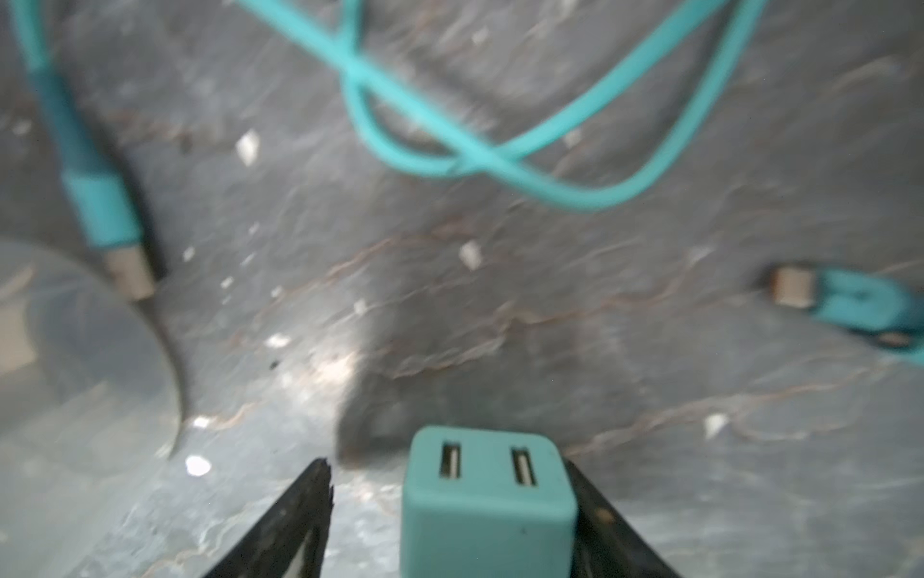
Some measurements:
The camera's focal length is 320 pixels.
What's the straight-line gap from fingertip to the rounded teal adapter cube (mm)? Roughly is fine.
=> 29 millimetres
